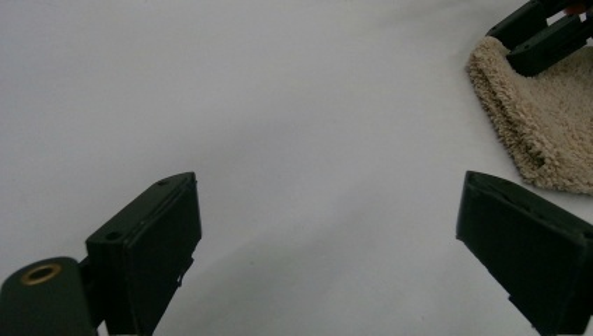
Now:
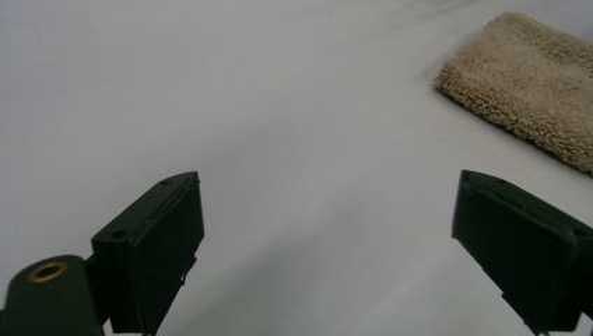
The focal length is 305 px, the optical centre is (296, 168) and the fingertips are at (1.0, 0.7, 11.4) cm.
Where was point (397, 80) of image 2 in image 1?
[428, 62]
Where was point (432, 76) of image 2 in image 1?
[466, 56]
